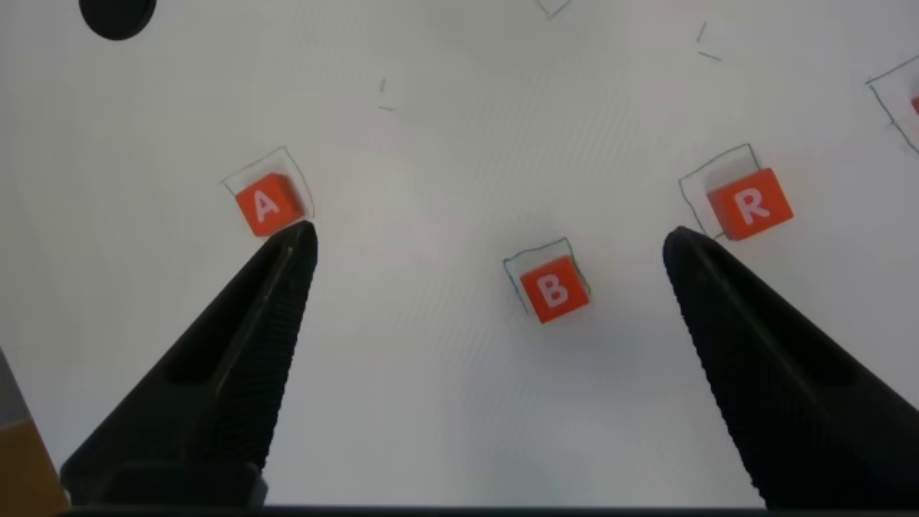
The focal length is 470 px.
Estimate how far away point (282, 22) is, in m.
0.29
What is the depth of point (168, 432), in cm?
6.7
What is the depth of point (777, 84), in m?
0.25
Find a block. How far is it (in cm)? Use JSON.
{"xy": [748, 201], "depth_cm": 24.2}
